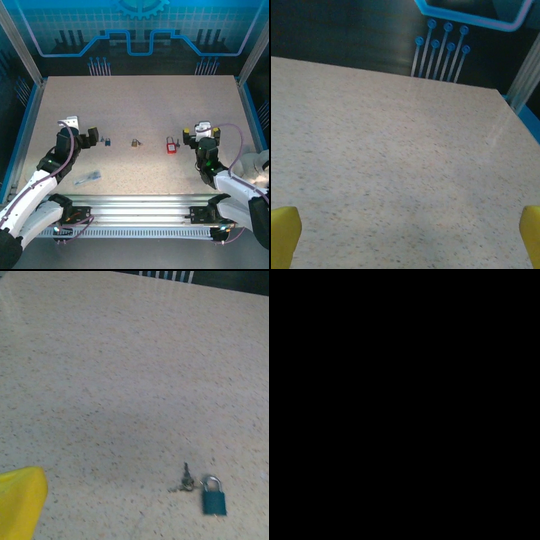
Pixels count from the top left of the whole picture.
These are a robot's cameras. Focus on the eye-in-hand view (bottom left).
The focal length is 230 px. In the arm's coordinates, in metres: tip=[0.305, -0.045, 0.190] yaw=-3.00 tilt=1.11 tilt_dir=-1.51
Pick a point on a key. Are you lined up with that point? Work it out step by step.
Key: pixel (185, 481)
Spot straight below the gripper: (133, 532)
Error right in the picture: about 0.055 m
Error up in the picture: about 0.054 m
Picture right, in the arm's axes = (cos(yaw), sin(yaw)) = (cos(-3.00), sin(-3.00)) = (-0.990, -0.141)
Picture up, in the arm's axes = (-sin(yaw), cos(yaw)) = (0.141, -0.990)
Move = error right * picture right + error up * picture up = 0.055 * (-0.990, -0.141) + 0.054 * (0.141, -0.990) = (-0.047, -0.061) m
New position = tip + move = (0.305, -0.045) + (-0.047, -0.061) = (0.258, -0.106) m
Length of the move = sqrt((-0.047)^2 + (-0.061)^2) = 0.077 m
Lined up (within 0.02 m)? 0.077 >= 0.02, so no
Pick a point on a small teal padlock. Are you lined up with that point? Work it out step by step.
Small teal padlock: pixel (213, 498)
Spot straight below the gripper: (133, 532)
Error right in the picture: about 0.085 m
Error up in the picture: about 0.034 m
Picture right, in the arm's axes = (cos(yaw), sin(yaw)) = (cos(-3.00), sin(-3.00)) = (-0.990, -0.141)
Picture up, in the arm's axes = (-sin(yaw), cos(yaw)) = (0.141, -0.990)
Move = error right * picture right + error up * picture up = 0.085 * (-0.990, -0.141) + 0.034 * (0.141, -0.990) = (-0.079, -0.046) m
New position = tip + move = (0.305, -0.045) + (-0.079, -0.046) = (0.226, -0.091) m
Length of the move = sqrt((-0.079)^2 + (-0.046)^2) = 0.091 m
Lined up (within 0.02 m)? 0.091 >= 0.02, so no
